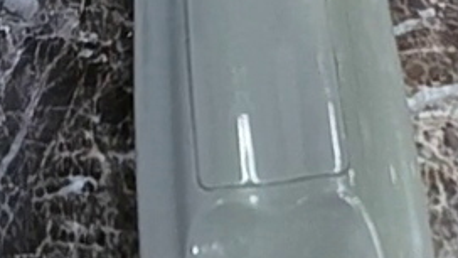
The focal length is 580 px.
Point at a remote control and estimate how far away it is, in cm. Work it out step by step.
Pixel: (278, 194)
Endpoints: (140, 204), (418, 172)
Size in pixels = √((418 - 140)² + (204 - 172)²) = 280 px
True size ≈ 4.6 cm
Distance from the camera = focal length · true size / size in pixels = 580 · 4.6 / 280 = 9.5 cm
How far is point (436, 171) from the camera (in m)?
0.112
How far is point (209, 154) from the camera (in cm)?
9.0
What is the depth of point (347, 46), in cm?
9.7
